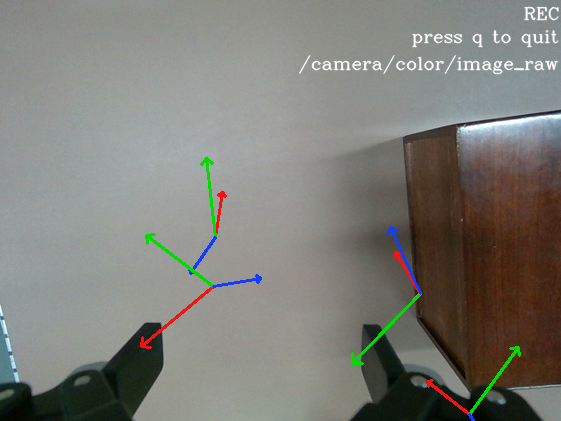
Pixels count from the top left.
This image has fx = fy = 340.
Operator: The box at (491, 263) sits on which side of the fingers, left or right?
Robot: right
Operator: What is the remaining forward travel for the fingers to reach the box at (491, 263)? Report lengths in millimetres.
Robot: 248
